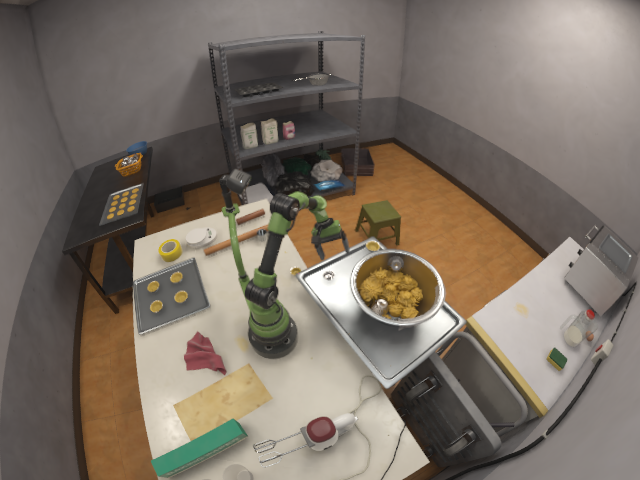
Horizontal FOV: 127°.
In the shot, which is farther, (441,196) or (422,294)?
(441,196)

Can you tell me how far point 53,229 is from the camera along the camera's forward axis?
1.68 m

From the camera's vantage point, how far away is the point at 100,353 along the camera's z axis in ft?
5.25

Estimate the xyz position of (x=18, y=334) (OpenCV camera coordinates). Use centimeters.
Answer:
(-174.7, 54.8, 95.4)

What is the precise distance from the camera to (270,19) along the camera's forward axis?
228.0 centimetres

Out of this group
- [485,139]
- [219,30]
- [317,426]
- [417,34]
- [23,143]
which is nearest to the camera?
[317,426]

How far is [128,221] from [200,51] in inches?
72.19

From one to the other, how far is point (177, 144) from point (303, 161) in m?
1.39

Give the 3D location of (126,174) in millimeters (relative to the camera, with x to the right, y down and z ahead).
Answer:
(-1594, -539, 1977)

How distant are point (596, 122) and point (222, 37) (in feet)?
11.08

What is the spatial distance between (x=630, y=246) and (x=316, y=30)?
361.5 centimetres

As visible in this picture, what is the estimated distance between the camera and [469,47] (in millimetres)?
2225

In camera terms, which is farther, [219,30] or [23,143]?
[219,30]

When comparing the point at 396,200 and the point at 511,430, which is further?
the point at 396,200

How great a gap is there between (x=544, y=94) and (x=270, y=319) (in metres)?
2.71

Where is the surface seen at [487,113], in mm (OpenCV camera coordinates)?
(1694, -1279, 2398)

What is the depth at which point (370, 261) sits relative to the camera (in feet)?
3.48

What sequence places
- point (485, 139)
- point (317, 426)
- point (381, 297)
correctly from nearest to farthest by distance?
point (317, 426)
point (381, 297)
point (485, 139)

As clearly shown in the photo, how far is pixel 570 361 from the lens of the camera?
87.4cm

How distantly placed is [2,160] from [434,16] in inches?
164.53

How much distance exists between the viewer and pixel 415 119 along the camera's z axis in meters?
3.41

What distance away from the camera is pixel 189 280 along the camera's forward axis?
1.20 m

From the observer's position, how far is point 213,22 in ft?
6.80
